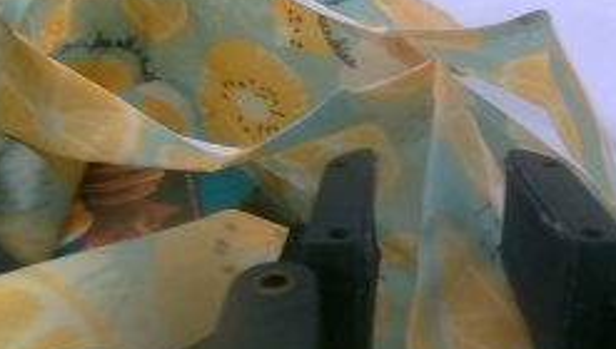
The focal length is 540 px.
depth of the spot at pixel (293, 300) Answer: Maybe 2.6 in.
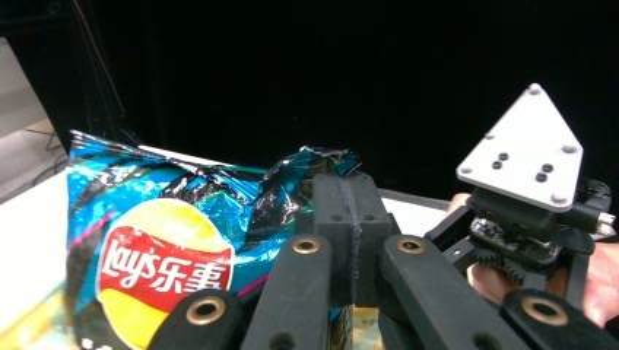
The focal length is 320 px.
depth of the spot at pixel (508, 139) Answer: Maybe 7.4 in.
